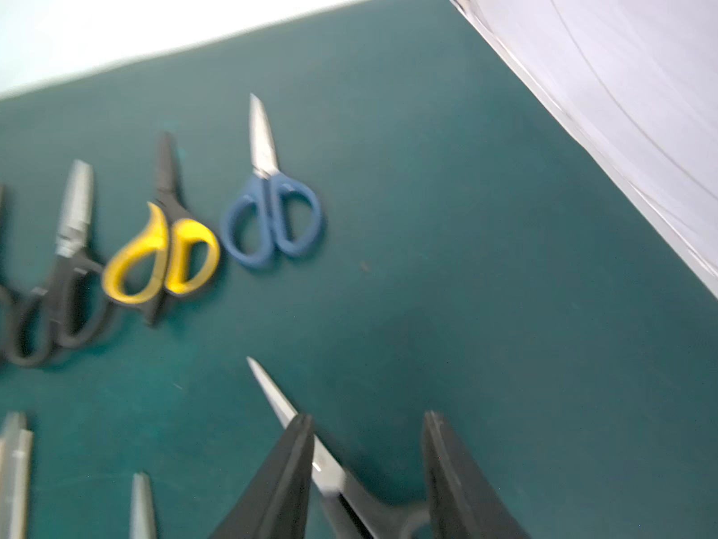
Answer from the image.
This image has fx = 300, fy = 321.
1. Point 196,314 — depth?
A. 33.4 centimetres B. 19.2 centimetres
B. 19.2 centimetres
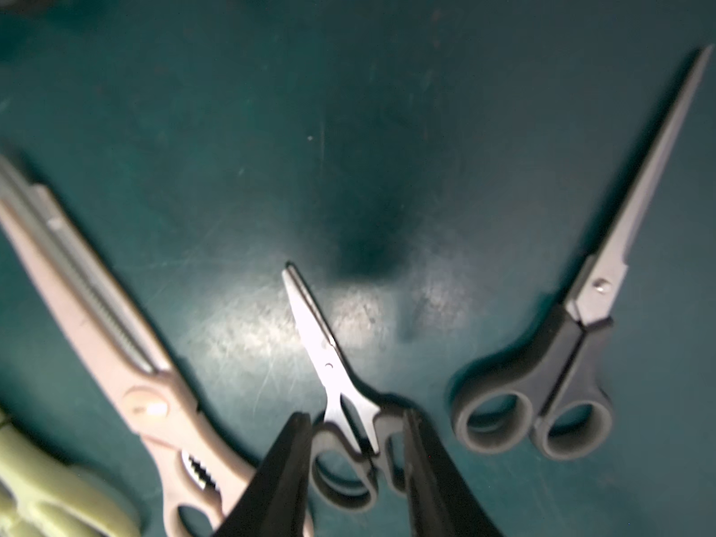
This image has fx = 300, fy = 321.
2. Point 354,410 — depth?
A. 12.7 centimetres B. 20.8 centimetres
A. 12.7 centimetres
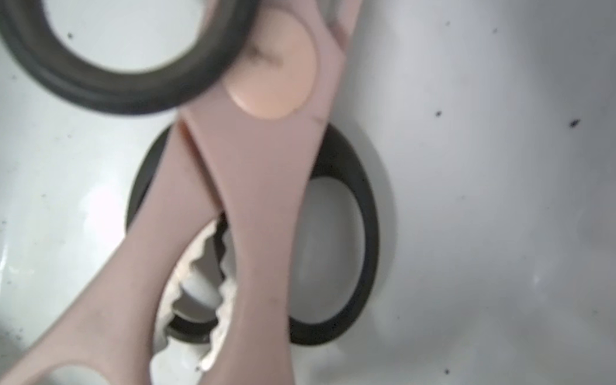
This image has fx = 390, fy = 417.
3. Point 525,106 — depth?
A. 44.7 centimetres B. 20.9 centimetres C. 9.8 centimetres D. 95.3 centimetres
C. 9.8 centimetres
